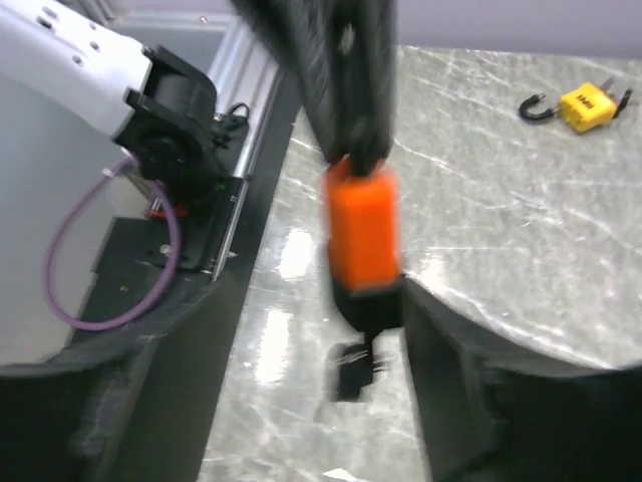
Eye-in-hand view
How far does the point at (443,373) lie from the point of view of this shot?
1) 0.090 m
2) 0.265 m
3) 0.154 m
1

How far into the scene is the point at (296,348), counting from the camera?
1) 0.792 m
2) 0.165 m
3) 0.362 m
3

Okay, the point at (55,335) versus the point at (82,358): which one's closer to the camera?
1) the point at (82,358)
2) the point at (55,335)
1

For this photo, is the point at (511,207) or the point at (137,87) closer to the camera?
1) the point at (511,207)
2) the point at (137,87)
2

